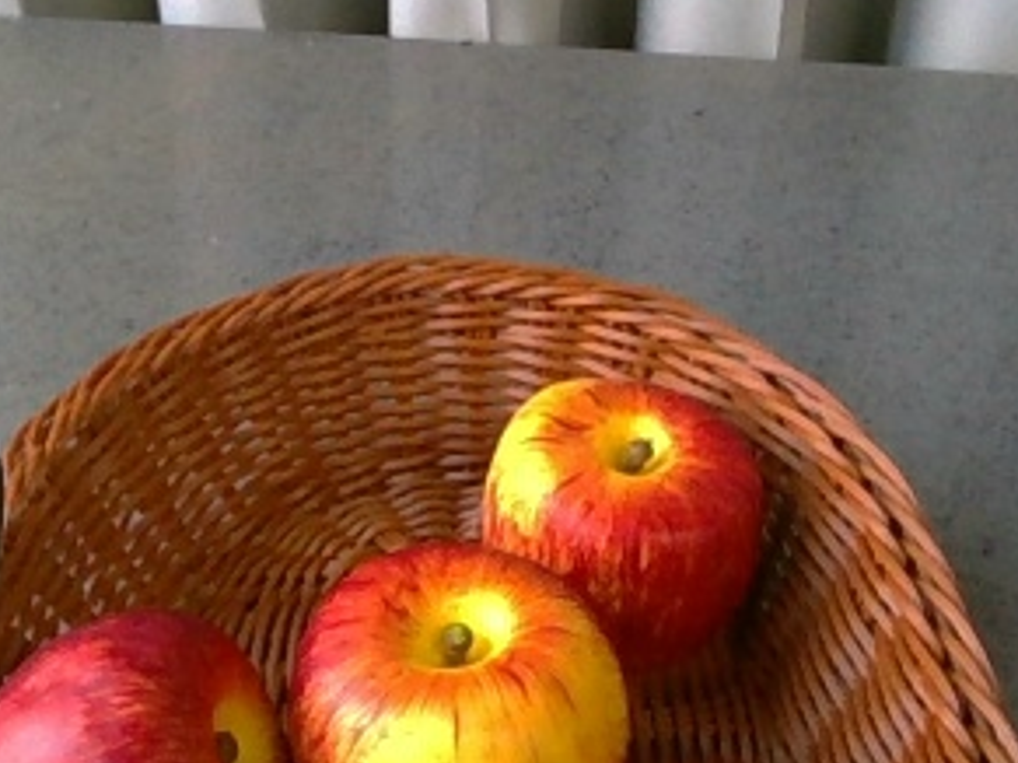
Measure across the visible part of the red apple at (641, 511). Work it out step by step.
Real size ≈ 7.0 cm
Endpoints: (526, 408), (739, 600)
Size in pixels = √((739 - 526)² + (600 - 408)²) = 287 px
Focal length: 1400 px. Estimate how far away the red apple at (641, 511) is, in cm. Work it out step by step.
Distance from the camera = focal length × real size / size in pixels = 1400 × 7.0 / 287 = 34.1 cm
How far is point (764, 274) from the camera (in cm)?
54.0
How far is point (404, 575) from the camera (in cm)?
30.6
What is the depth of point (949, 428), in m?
0.46
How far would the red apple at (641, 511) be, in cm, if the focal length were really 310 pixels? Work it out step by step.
Distance from the camera = focal length × real size / size in pixels = 310 × 7.0 / 287 = 7.6 cm
